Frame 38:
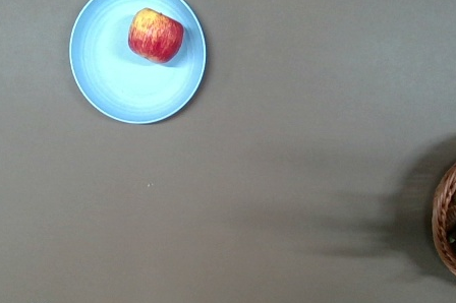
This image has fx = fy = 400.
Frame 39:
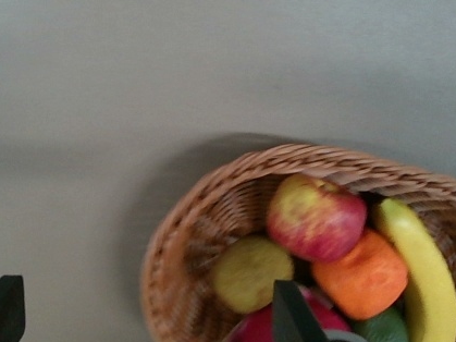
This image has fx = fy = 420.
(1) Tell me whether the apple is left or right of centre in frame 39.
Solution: right
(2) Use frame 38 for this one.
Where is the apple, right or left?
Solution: left
